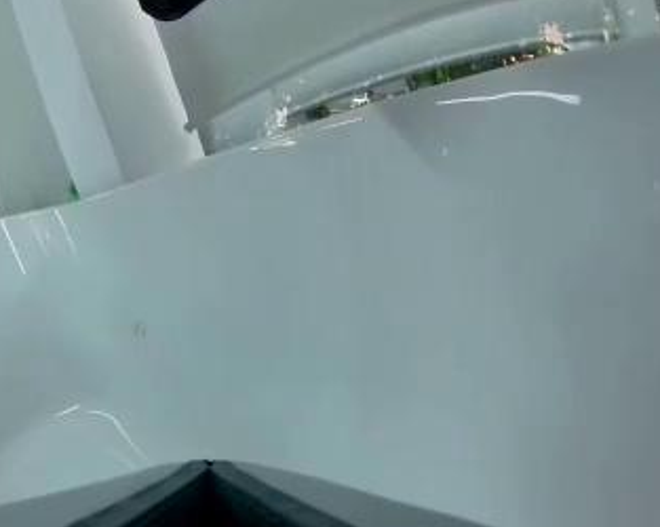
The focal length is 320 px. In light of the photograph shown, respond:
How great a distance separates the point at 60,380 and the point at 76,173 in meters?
0.407

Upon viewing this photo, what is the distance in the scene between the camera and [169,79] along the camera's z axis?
1.567ft

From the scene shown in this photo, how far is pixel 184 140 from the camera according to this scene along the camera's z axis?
50.5 centimetres

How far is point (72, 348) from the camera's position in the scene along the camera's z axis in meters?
0.450

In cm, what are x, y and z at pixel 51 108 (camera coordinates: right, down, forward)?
(-46.6, -30.2, 40.1)

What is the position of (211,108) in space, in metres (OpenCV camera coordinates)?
(-0.180, -0.264, 0.485)

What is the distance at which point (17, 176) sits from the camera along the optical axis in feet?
2.800

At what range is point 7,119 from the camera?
2.463 ft

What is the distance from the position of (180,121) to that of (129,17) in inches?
8.23

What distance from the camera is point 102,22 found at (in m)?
0.366

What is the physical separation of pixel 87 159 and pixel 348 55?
432 millimetres

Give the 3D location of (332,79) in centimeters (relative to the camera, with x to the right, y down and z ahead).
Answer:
(1.5, -26.2, 44.3)

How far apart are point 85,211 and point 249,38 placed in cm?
35.6

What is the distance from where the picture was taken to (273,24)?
0.406m

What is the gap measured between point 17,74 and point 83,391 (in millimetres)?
1089

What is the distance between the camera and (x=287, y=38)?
1.340ft

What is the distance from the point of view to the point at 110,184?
42.3 centimetres

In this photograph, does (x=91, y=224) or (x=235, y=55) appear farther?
(x=235, y=55)

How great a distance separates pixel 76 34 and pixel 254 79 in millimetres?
289
